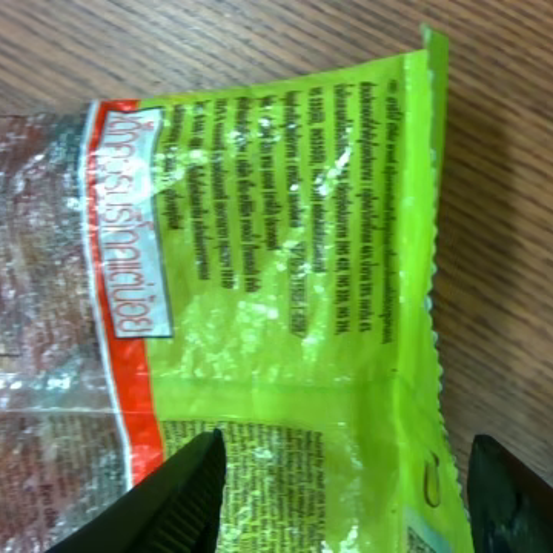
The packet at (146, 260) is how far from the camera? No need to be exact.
10 centimetres
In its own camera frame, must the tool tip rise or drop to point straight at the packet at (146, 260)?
Up
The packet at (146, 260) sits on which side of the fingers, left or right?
Left
